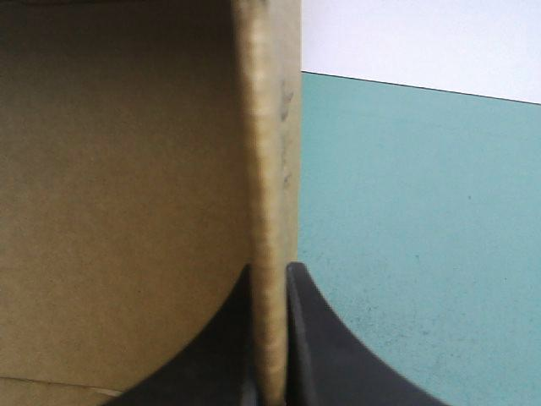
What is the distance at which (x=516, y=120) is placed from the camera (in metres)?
0.474

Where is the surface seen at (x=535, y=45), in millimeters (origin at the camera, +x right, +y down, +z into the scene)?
(301, -156, 476)

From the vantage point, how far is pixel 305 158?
0.464m

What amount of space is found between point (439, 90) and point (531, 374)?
0.311 metres

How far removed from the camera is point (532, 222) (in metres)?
0.414

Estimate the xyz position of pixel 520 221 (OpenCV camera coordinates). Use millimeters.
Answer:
(247, 37, 416)

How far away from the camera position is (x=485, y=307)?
378mm

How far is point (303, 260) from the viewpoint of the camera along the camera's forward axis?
1.338 ft

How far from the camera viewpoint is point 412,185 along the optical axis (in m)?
0.441

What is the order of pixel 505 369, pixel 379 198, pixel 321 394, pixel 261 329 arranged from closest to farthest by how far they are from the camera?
pixel 321 394 < pixel 261 329 < pixel 505 369 < pixel 379 198

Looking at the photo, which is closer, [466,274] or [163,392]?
[163,392]

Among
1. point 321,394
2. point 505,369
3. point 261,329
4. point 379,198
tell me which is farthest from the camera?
point 379,198

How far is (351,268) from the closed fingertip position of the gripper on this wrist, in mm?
294

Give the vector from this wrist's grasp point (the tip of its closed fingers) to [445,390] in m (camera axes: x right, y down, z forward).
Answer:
(0.145, 0.139, 0.226)

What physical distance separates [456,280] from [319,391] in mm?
373

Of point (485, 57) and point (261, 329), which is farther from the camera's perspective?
point (485, 57)

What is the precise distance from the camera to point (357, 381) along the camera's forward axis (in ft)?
0.218

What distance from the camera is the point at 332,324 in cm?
8.7

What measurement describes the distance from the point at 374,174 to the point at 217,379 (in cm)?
40.5

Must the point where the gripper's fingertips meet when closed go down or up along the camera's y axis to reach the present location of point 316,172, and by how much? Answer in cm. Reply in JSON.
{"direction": "up", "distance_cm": 4.4}

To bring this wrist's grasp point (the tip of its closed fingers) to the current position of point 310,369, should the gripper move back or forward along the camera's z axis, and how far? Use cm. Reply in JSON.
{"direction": "back", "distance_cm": 5.3}

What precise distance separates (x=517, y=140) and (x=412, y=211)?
5.91 inches

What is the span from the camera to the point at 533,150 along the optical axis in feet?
1.489

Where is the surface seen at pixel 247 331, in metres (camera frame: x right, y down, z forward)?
(-0.004, 0.029, 0.083)

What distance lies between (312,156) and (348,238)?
102 millimetres

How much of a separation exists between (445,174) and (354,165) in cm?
9.5

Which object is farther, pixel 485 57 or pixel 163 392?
pixel 485 57
